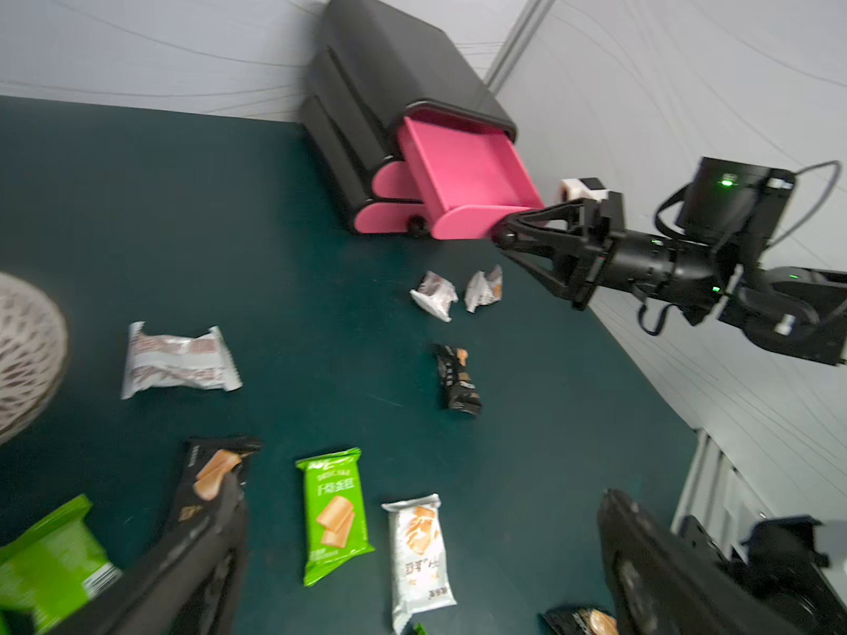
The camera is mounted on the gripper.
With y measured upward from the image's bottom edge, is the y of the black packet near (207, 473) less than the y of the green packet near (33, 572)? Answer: no
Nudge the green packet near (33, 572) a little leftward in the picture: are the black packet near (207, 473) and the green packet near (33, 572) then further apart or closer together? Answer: further apart
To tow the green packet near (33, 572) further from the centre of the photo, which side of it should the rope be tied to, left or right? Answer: left
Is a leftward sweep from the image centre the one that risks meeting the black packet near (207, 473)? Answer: yes
